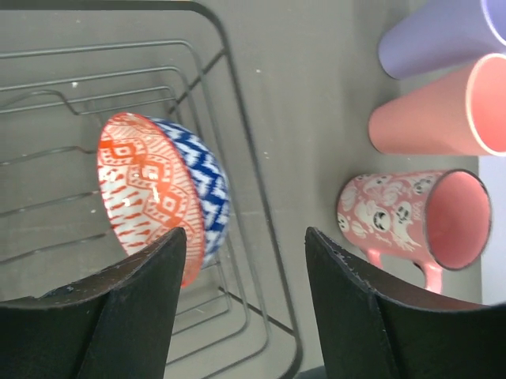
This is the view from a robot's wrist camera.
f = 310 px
Which way should the gripper drift, right or left, to bump into the ghost-print pink cup? Answer: right
Relative to the gripper in the camera image, which side does the ghost-print pink cup occupy, right or left? Answer: right
